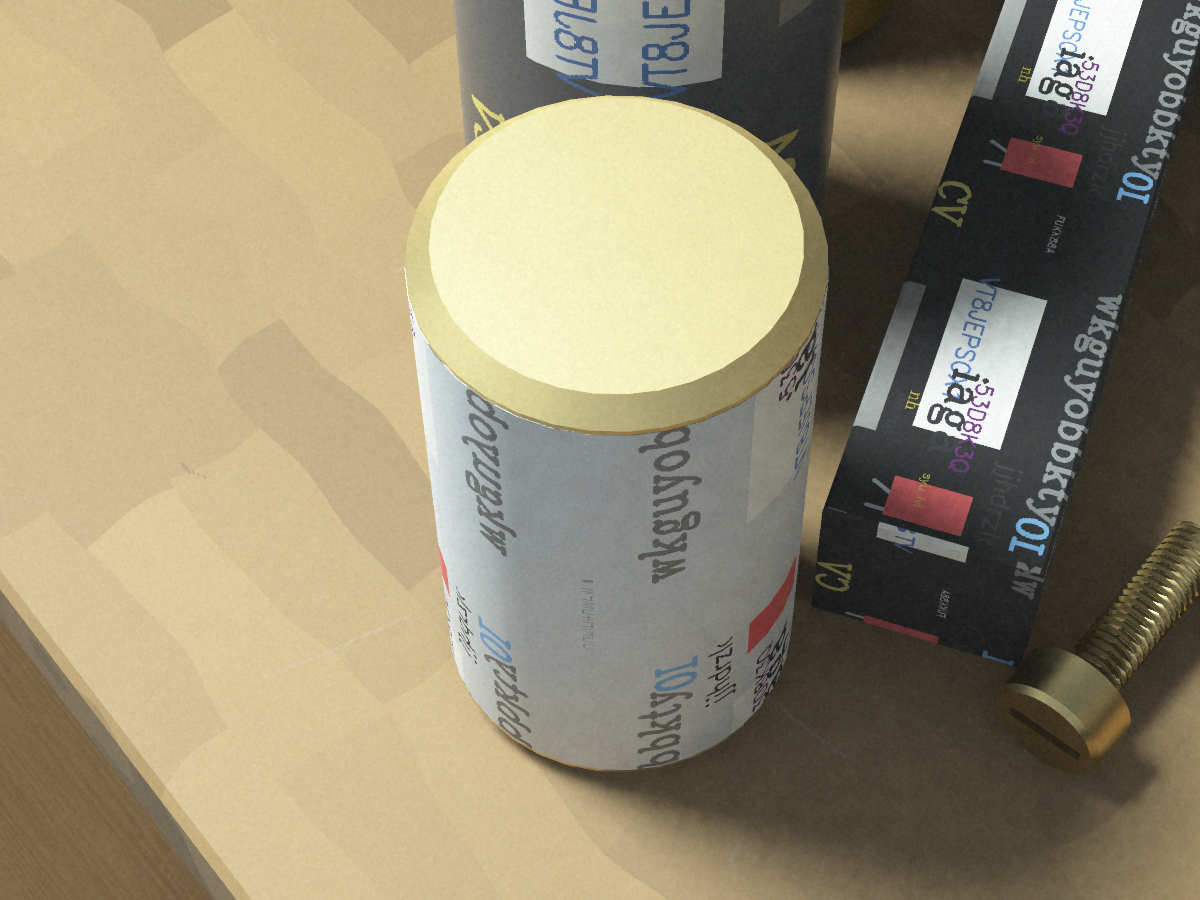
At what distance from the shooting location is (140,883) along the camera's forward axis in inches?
55.81

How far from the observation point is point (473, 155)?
0.400 meters

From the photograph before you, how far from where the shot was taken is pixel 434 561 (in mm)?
501

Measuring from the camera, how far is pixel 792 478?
0.418m

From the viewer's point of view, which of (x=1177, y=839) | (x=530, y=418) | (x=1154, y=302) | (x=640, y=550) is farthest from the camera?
(x=1154, y=302)

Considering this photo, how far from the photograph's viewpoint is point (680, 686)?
44.7 centimetres

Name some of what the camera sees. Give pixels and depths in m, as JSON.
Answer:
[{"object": "bolt", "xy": [1089, 679], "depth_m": 0.460}]

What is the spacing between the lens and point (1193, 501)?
507 mm

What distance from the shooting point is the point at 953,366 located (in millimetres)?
481

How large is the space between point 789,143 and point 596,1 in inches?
2.37

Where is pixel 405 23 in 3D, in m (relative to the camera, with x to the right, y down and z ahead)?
(-0.045, -0.098, 0.581)

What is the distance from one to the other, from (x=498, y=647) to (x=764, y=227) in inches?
3.90

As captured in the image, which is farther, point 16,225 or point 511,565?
point 16,225

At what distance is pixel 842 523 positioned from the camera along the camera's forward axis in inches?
18.33

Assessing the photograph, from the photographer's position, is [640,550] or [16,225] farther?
[16,225]

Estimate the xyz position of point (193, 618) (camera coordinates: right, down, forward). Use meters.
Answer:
(-0.080, 0.033, 0.495)

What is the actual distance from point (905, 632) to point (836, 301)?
0.268 feet

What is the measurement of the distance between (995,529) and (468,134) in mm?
127
